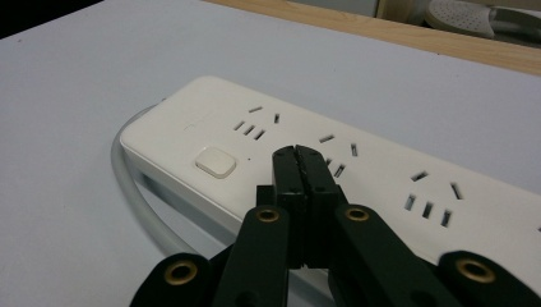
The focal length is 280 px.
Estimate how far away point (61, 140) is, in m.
0.184
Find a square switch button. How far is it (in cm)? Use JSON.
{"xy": [214, 159], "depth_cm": 12.2}
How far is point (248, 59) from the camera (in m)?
0.240
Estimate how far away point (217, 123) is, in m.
0.141
